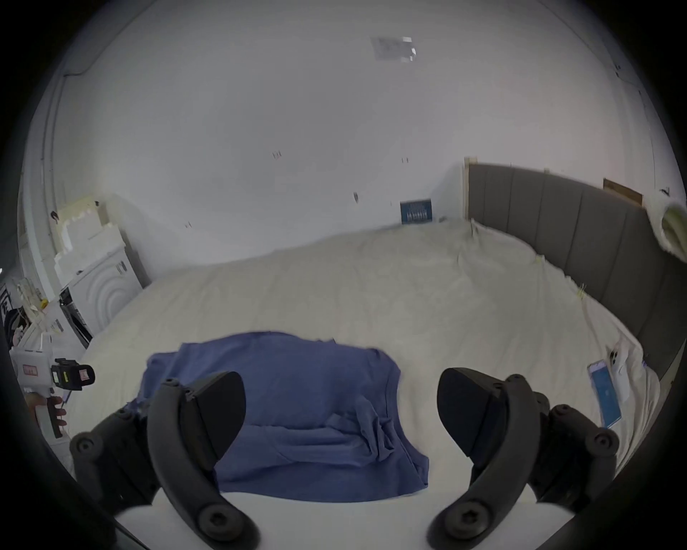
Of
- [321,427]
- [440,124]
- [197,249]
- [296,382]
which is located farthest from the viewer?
[197,249]

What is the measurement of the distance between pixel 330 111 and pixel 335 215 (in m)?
0.53

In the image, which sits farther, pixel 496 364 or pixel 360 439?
pixel 496 364

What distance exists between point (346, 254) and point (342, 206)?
0.33 meters

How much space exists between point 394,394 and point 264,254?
996mm

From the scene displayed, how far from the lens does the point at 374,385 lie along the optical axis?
0.30 meters

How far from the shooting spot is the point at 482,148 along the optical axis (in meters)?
0.82

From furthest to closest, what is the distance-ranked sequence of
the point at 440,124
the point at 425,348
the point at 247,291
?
the point at 440,124 > the point at 247,291 > the point at 425,348

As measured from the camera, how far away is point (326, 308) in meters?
0.51

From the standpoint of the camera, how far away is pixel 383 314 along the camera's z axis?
45.4 cm

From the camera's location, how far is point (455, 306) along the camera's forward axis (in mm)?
423

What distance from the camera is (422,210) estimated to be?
100.3 centimetres

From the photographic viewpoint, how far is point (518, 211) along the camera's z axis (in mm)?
539

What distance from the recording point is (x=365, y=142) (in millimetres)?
835

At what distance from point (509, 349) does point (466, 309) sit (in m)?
0.14

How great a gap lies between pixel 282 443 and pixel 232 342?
276 millimetres

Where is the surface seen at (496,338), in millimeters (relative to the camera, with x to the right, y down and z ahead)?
(304, 124, 319)

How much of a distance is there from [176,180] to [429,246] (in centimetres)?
135.6

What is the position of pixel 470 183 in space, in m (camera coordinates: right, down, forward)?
(0.626, -0.457, 0.817)

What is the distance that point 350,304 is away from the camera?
0.51 meters

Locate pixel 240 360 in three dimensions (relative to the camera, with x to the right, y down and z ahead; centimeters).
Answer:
(-22.4, 18.4, 38.2)

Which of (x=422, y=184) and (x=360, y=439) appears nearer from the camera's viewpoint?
(x=360, y=439)
